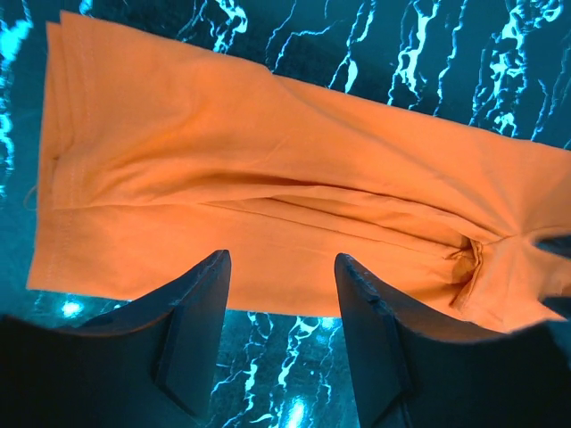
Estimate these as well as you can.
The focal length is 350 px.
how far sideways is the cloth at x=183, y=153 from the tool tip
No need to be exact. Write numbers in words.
left by seventy-seven millimetres

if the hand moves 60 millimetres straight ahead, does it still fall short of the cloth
yes

